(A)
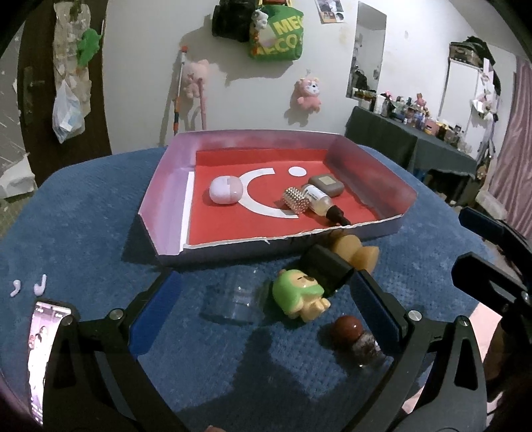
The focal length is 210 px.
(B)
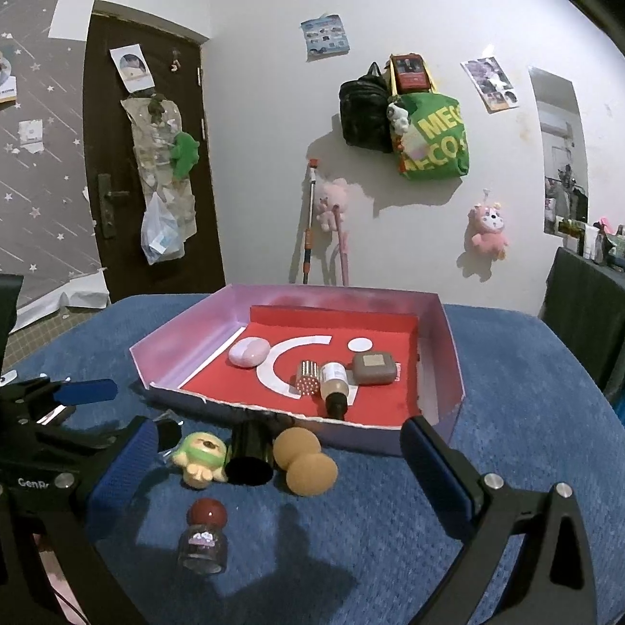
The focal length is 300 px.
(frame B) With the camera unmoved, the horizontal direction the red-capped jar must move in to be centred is right.
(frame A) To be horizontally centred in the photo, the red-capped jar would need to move left.
